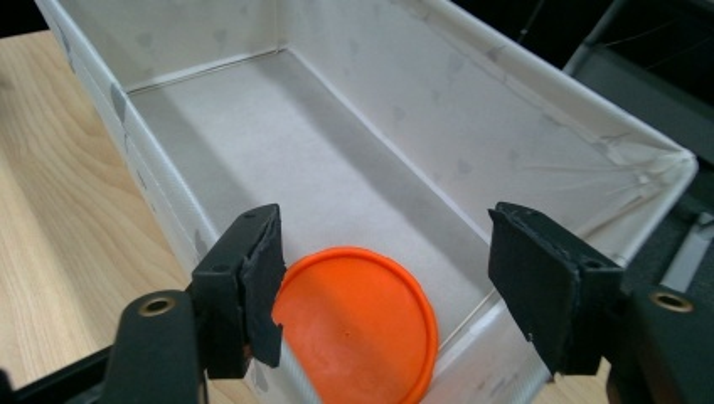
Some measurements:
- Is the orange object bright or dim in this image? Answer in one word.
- Bright
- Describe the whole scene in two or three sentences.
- Two dark gripper fingers reach over a pale, fabric-lined rectangular box on a light wooden surface. A round orange object, like a lid or disc, is at the near end of the box, and the rest of the box looks empty. The background beyond the box is dark.
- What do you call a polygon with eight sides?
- An octagon
- How much larger is the depth of pixel (x=251, y=73) than that of the orange round lid at (x=354, y=324)? Reply in plain English.
- My estimate is 192 mm.
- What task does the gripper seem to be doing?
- Picking or placing a round object
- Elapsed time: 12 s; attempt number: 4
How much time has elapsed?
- 12 seconds
- How much distance lies between the orange round lid at (x=354, y=324) and pixel (x=571, y=162), point to point? Reply in plain English.
- About 222 mm, straight-line.
